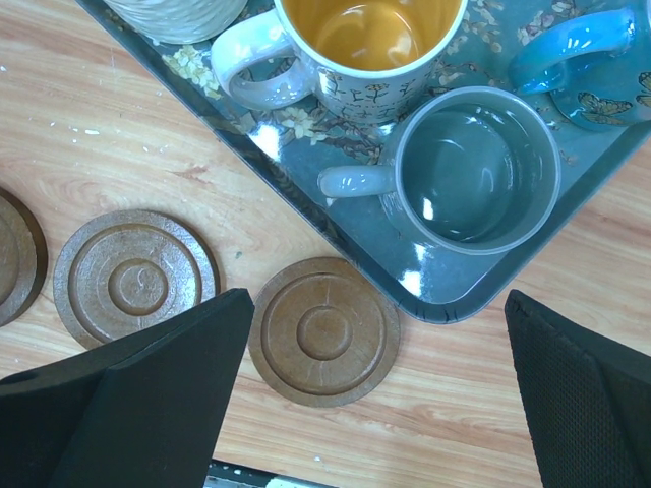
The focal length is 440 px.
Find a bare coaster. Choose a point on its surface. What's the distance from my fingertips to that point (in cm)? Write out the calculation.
Where the fingertips would meet: pixel (373, 299), depth ≈ 14.9 cm
Bare coaster: pixel (135, 273), depth ≈ 30.4 cm
Forward = object depth - fingertip depth = 30.4 - 14.9 = 15.5 cm
Right of the fingertips ≈ -17.3 cm
Down from the fingertips ≈ 0.3 cm
Distance = √(forward² + right² + down²) = √(15.5² + (-17.3)² + 0.3²) = 23.2 cm
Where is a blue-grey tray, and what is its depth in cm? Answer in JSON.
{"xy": [291, 141], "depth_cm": 30.8}
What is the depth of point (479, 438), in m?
0.337
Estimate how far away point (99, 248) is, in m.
0.301
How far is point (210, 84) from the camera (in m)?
0.303
